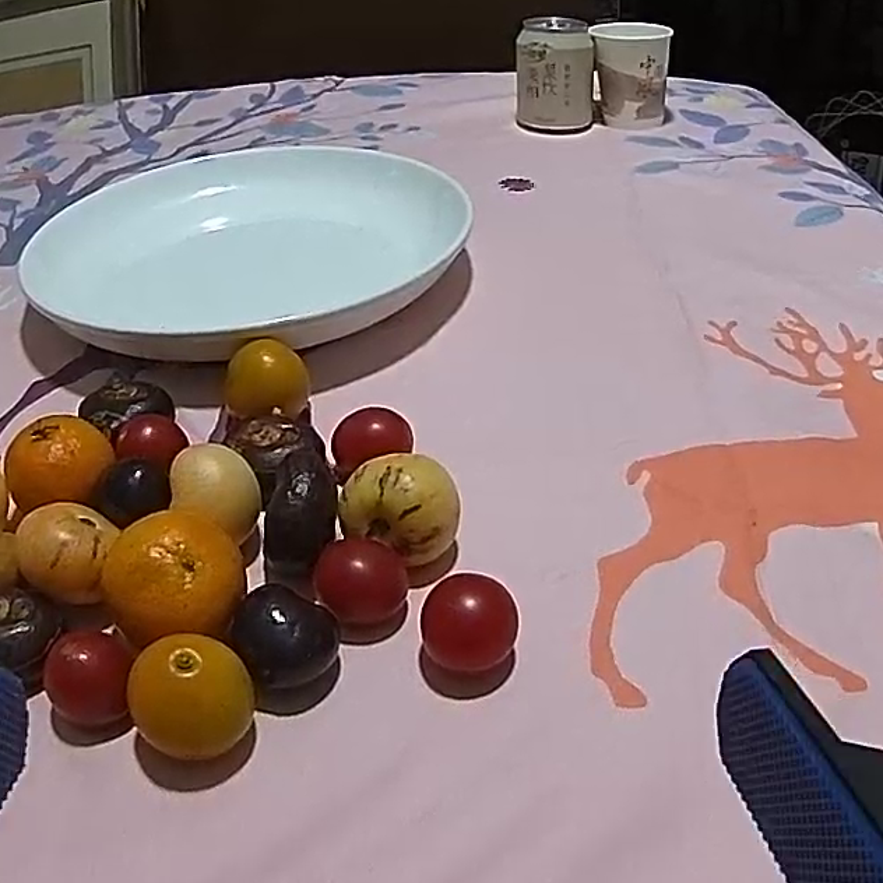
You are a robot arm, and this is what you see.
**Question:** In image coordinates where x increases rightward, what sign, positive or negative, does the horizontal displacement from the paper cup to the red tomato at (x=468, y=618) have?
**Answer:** negative

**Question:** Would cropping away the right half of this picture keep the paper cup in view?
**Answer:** no

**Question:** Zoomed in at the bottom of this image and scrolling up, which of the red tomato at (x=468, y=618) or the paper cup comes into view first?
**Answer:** the red tomato

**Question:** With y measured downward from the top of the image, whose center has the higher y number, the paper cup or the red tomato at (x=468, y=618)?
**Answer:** the red tomato

